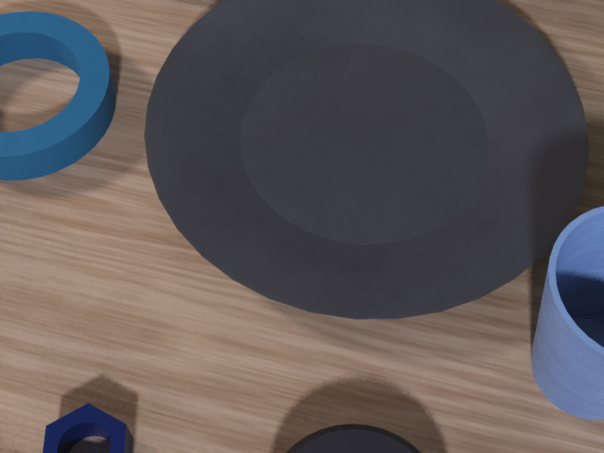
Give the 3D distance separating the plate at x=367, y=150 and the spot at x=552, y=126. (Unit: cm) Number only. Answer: 10.9
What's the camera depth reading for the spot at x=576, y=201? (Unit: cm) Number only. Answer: 51.3
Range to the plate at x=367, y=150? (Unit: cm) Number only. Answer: 55.2
